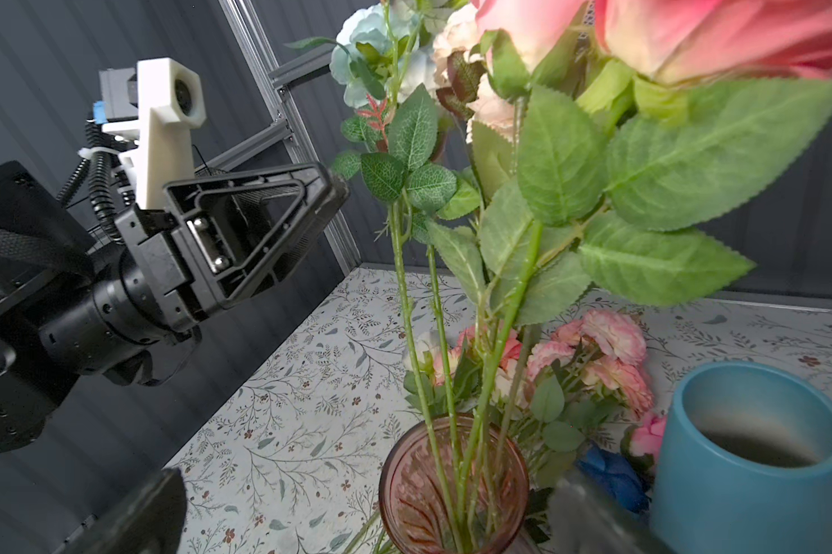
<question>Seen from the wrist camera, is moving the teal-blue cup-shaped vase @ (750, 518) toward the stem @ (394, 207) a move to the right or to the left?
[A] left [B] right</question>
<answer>[A]</answer>
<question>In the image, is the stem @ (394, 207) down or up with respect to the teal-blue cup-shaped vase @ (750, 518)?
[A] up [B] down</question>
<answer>[A]</answer>
